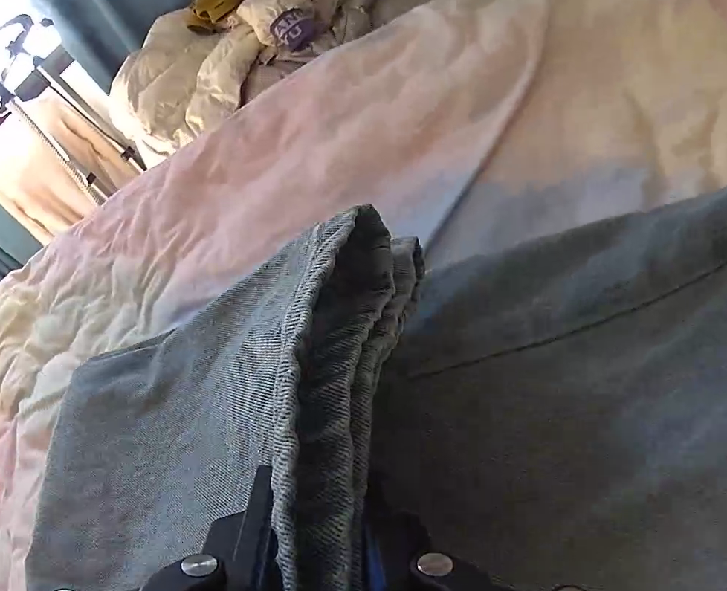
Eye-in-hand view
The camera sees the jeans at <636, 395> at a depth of 15.7 centimeters.
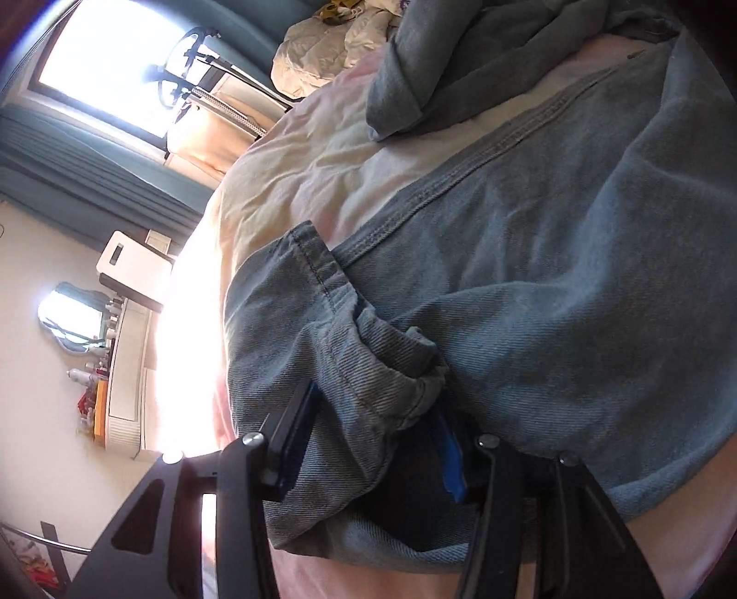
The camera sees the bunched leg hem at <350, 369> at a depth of 10.4 centimeters.
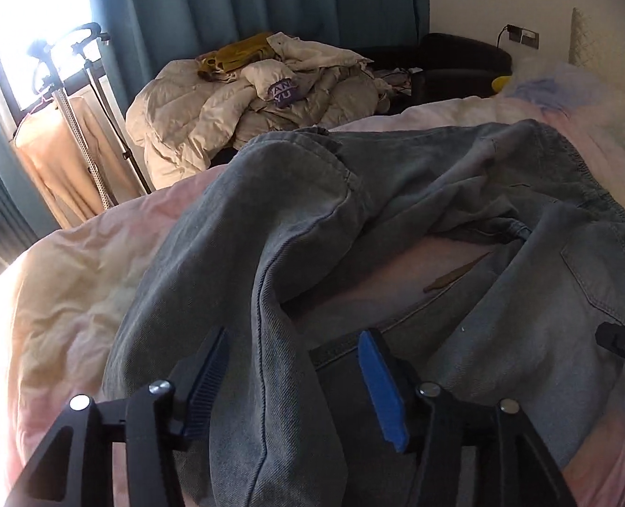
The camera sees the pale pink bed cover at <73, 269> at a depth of 28.1 centimeters.
